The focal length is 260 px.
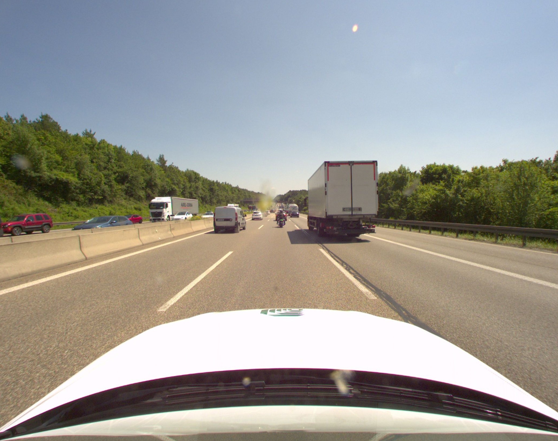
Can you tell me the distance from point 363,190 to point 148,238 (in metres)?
10.6

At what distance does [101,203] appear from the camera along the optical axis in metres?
50.9

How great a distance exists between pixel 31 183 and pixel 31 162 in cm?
307

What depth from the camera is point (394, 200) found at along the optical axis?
129ft

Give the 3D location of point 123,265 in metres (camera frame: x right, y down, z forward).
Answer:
(-4.45, 1.28, 7.54)

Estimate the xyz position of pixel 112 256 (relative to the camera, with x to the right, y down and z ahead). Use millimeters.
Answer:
(-5903, 1235, 9299)

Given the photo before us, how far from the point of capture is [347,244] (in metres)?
11.9

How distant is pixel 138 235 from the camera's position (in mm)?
11978

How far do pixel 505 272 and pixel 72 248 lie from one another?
39.0ft

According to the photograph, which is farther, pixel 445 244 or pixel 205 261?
pixel 445 244

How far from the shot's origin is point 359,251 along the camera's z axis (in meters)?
9.65

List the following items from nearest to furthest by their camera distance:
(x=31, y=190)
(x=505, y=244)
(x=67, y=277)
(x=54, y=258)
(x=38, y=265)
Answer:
(x=67, y=277), (x=38, y=265), (x=54, y=258), (x=505, y=244), (x=31, y=190)

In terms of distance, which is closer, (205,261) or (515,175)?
(205,261)

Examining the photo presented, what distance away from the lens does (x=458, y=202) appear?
25103 millimetres

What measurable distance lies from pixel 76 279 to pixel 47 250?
7.22 ft

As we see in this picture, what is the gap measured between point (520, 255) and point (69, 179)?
168ft

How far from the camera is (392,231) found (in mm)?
19010

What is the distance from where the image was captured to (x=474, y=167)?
85.0 feet

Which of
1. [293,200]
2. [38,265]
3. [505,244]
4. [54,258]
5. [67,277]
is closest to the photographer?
[67,277]

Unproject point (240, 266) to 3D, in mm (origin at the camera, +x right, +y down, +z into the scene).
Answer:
(-1056, 1233, 7189)

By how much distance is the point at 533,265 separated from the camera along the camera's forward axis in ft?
22.7

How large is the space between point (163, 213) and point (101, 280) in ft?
121

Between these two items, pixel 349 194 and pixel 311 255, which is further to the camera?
pixel 349 194
